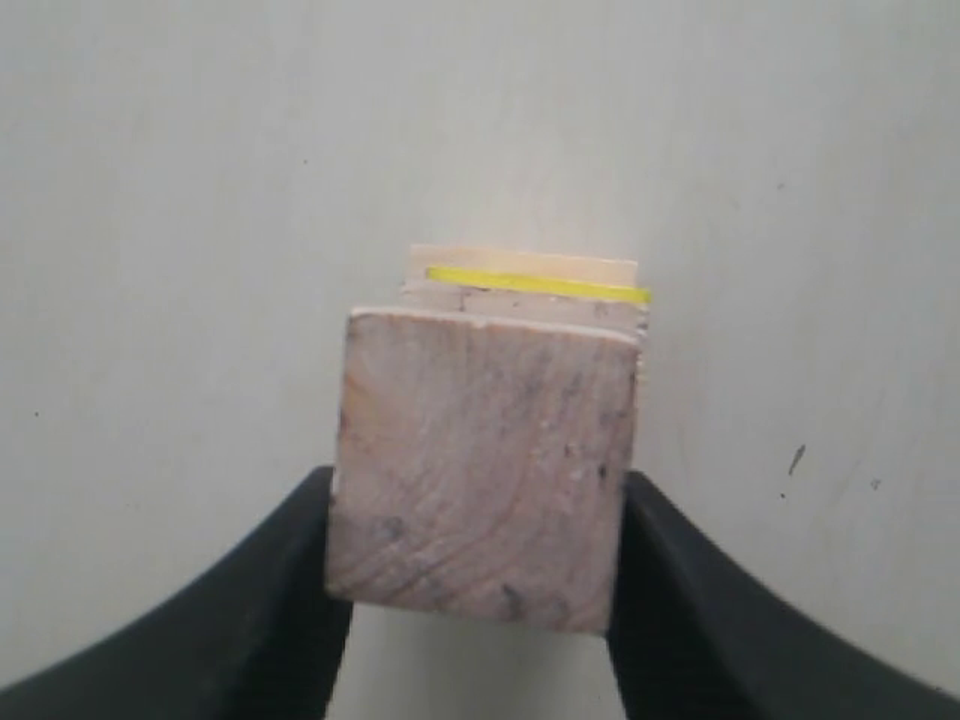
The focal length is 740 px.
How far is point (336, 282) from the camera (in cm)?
34.7
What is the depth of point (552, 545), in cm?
9.6
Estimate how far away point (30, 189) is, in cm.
37.1
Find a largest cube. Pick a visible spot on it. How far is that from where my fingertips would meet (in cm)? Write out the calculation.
Where the fingertips would meet: pixel (487, 523), depth: about 12.0 cm
Largest cube: pixel (485, 443), depth: about 9.8 cm
Ahead = object depth - fingertip depth = 9.8 - 12.0 = -2.2 cm
Right of the fingertips: about -0.1 cm
Down from the fingertips: about -1.6 cm
Straight-line distance = sqrt(ahead^2 + right^2 + down^2) = sqrt((-2.2)^2 + (-0.1)^2 + (-1.6)^2) = 2.7 cm
